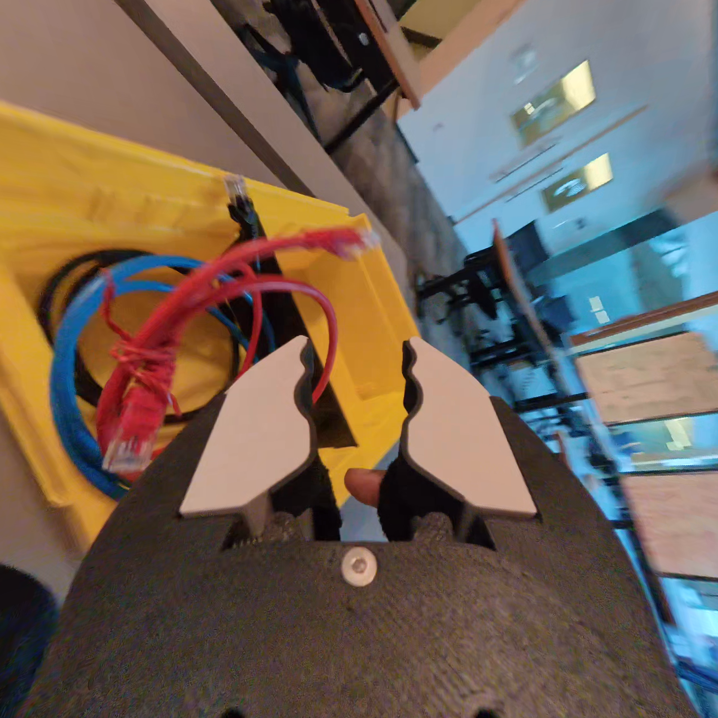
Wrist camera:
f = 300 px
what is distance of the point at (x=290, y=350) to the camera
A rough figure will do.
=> Its depth is about 11 cm.
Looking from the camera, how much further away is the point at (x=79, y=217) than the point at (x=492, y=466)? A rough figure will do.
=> Approximately 9 cm.
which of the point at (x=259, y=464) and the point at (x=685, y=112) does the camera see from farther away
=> The point at (x=685, y=112) is the farther one.
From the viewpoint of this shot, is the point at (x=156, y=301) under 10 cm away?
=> no
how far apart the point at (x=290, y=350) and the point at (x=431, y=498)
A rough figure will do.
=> roughly 7 cm
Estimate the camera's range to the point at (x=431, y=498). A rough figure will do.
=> Around 7 cm.
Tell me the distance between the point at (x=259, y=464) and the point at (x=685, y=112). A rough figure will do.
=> ~575 cm
